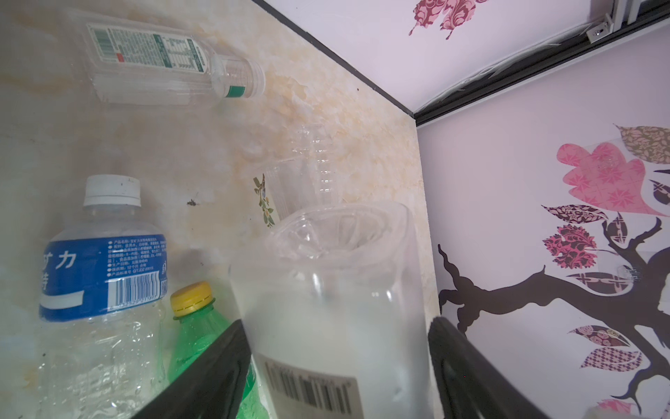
Turn this picture through a full turn: is the cap located at [108, 188] then on the right or left of it?
Left.
Cropping slivers off the image's upper edge, which object is lost sooner, the green bottle located at [203, 323] or the cap located at [108, 188]?
The cap.
If you stood opposite the camera facing the lens, which side is the green bottle located at [203, 323] on, left or right?
Right.
Does hugging the left side of the frame give less or more clearance from the cap located at [108, 188] than hugging the right side?
Less.
